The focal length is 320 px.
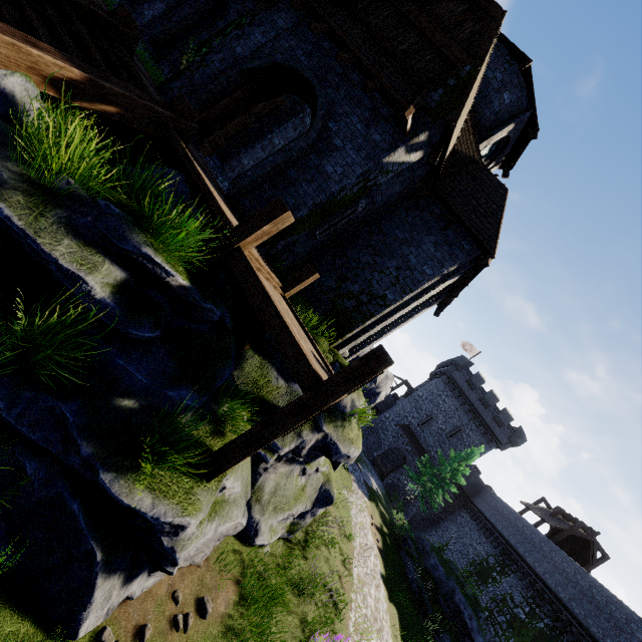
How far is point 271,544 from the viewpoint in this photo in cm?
868

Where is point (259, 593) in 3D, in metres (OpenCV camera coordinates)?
(-1.30, 5.75, 6.77)

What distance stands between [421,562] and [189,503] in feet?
82.4

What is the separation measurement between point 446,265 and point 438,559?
75.4ft

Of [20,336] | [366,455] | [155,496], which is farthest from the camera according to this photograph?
[366,455]

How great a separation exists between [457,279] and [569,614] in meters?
22.7

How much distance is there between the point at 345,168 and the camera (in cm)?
834

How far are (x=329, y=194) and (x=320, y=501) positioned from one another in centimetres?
928

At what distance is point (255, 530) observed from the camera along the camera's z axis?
7.73m

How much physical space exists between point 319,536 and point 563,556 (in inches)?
949

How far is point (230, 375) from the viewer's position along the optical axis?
19.7ft

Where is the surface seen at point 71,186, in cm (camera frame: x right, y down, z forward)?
(-275, -149, 354)

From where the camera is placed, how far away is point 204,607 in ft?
18.2

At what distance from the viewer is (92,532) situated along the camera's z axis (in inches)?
149

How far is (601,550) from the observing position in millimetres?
25953

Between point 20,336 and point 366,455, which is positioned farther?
point 366,455

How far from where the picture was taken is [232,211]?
8.09 meters

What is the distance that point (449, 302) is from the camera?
13.8 meters

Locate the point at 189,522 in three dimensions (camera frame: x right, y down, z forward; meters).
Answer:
(-1.76, 2.69, 4.29)

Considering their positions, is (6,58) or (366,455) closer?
(6,58)

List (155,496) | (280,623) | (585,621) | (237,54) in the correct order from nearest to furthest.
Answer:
(155,496) < (280,623) < (237,54) < (585,621)

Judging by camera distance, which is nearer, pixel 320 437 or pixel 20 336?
pixel 20 336

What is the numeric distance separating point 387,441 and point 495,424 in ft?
41.8
